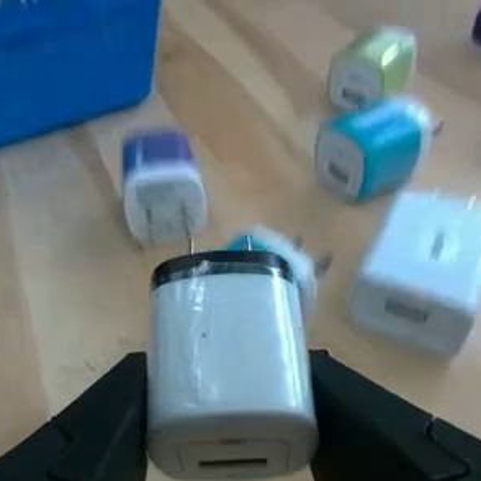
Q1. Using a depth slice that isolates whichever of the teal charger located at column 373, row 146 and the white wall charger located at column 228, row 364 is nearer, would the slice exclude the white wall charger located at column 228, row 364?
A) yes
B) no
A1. B)

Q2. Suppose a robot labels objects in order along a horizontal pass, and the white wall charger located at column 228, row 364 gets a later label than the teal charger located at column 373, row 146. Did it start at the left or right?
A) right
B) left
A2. A)

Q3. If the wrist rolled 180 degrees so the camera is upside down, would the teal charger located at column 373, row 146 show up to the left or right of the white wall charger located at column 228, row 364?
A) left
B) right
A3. A)

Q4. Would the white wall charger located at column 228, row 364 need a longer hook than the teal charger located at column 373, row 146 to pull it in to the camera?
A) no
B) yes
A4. A)

